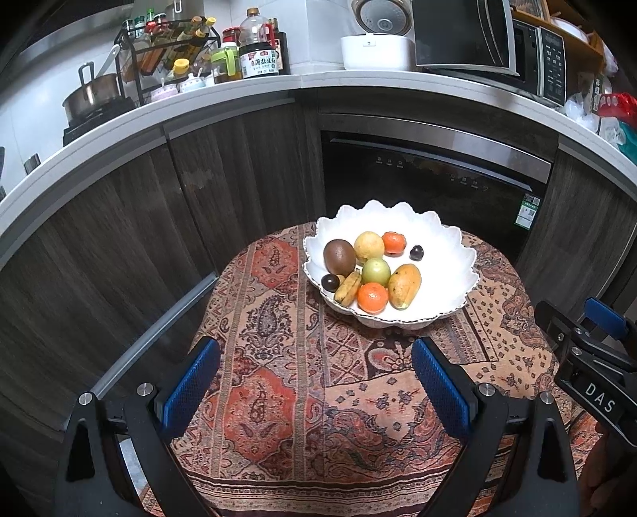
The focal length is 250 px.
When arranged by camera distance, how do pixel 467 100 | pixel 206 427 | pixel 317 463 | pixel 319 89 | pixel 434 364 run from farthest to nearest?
pixel 319 89 > pixel 467 100 > pixel 206 427 > pixel 317 463 > pixel 434 364

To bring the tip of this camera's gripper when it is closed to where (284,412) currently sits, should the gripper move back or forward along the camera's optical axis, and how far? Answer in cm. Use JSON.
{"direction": "forward", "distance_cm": 13.0}

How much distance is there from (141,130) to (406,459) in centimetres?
59.3

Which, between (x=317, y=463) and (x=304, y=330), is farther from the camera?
(x=304, y=330)

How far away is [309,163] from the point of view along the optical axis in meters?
0.677

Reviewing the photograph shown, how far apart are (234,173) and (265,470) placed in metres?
0.536

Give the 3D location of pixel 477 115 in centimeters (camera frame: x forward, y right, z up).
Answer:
(34.3, 33.5, 31.9)

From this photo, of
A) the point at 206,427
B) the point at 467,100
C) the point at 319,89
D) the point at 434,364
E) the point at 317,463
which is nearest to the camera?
the point at 434,364

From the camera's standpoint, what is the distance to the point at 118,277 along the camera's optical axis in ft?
1.101

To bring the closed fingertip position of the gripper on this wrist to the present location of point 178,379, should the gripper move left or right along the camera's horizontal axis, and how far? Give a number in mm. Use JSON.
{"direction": "left", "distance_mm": 50}

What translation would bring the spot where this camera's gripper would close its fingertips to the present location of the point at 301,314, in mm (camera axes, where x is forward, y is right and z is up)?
(241, -20, -33)

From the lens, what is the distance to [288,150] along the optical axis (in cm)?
59.5

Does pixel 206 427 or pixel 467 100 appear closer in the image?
pixel 206 427

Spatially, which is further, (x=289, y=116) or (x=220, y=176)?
(x=289, y=116)

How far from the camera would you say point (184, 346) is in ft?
1.695

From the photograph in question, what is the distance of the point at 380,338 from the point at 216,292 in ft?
0.966

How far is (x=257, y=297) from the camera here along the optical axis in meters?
0.406

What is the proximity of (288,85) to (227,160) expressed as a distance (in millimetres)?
244

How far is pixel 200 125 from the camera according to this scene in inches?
14.38

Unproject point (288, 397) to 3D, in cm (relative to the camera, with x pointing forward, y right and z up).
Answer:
(27.6, -3.3, -15.9)

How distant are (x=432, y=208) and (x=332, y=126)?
33.8cm

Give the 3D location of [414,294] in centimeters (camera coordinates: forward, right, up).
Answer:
(35.4, 15.2, -3.8)

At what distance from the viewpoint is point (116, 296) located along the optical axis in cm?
34.0

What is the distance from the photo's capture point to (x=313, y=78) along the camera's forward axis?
468 millimetres

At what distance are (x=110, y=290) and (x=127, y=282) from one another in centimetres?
3.9

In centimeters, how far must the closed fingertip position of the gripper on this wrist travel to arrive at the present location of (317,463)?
19.8

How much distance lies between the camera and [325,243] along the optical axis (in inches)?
16.88
